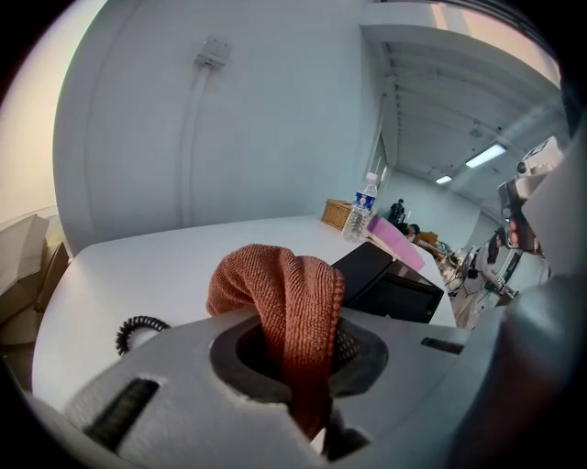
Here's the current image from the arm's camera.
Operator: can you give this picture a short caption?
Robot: a robot gripper with a reddish-brown cloth at a white table.
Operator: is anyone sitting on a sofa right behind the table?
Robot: no, there's just a plain pale wall behind the table.
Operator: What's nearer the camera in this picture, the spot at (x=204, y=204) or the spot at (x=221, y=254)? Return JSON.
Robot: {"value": "spot at (x=221, y=254)"}
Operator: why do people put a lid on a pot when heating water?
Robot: it keeps the heat in so the water boils faster.
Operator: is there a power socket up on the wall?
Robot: yes, there is
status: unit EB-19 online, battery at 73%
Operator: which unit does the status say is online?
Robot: the unit that's online is EB-19.
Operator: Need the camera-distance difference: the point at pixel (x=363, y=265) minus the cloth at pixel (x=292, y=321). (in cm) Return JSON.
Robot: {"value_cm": 7.8}
